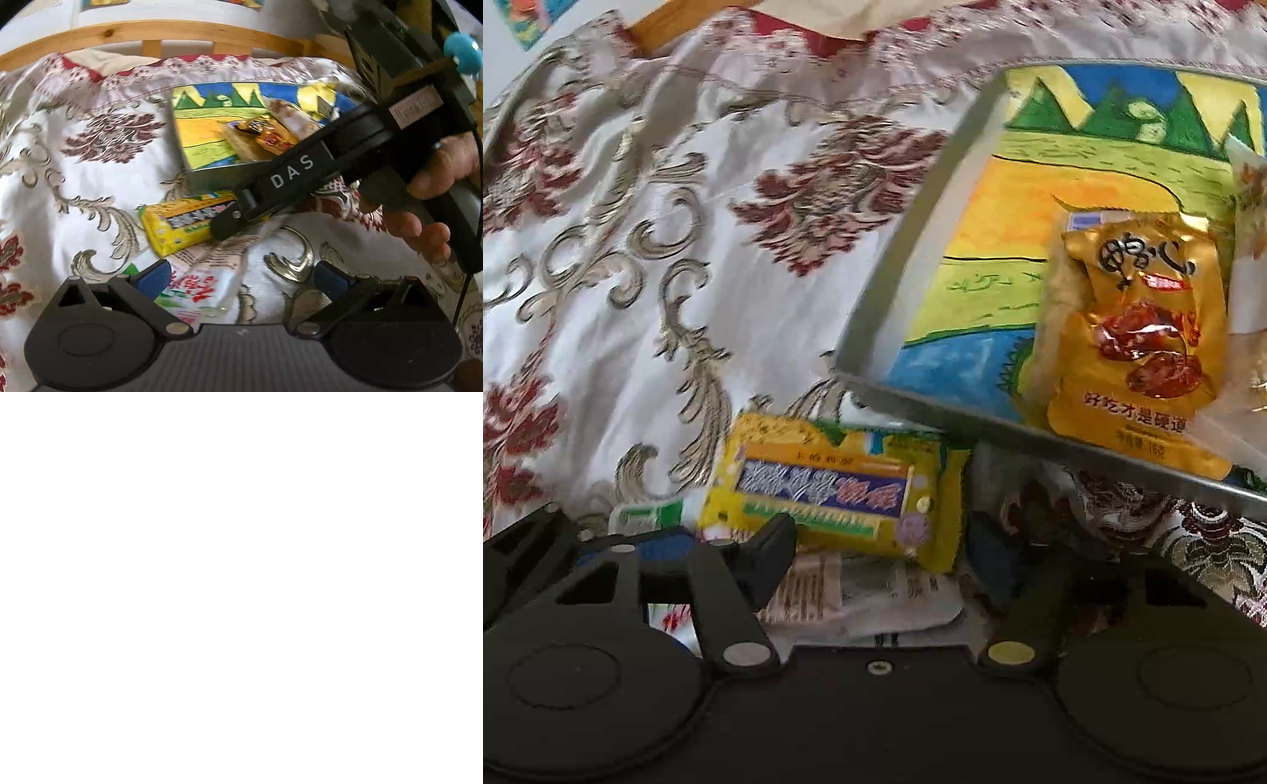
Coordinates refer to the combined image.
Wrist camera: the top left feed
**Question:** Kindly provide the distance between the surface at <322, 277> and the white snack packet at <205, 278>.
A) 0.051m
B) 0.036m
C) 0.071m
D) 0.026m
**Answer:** C) 0.071m

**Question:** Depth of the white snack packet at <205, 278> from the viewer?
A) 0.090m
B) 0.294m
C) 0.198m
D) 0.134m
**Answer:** D) 0.134m

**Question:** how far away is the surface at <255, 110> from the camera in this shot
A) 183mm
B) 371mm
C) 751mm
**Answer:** B) 371mm

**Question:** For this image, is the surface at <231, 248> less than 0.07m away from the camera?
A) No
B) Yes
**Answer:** A) No

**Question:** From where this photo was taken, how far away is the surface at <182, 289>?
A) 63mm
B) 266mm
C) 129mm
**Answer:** C) 129mm

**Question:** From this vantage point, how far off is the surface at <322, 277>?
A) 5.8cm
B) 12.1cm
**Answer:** B) 12.1cm

